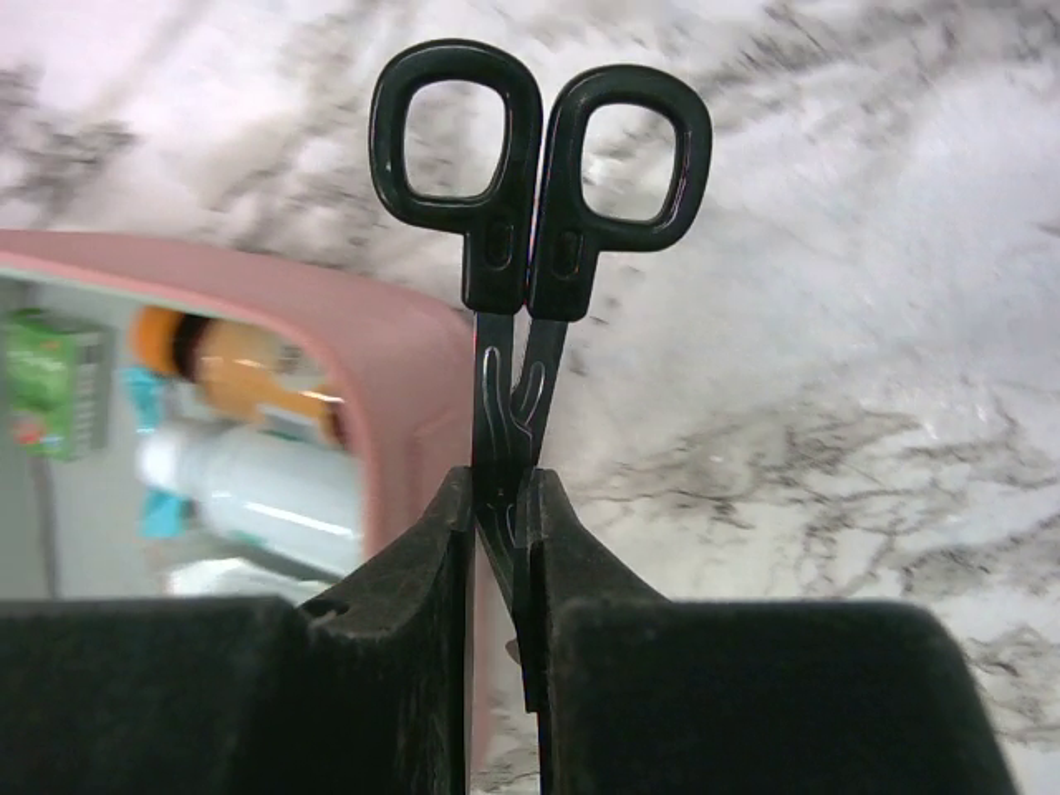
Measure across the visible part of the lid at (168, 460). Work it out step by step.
Real span ≈ 2.7 cm
Edges: (156, 487), (187, 421)
Apparent span = √((187 − 156)² + (487 − 421)²) = 73 px
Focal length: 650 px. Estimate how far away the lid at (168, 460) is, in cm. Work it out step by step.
Distance = focal length × real span / apparent span = 650 × 2.7 / 73 = 24.0 cm
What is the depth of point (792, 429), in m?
0.215
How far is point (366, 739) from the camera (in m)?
0.043
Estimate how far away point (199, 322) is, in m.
0.217
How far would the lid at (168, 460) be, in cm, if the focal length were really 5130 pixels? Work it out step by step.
Distance = focal length × real span / apparent span = 5130 × 2.7 / 73 = 189.7 cm
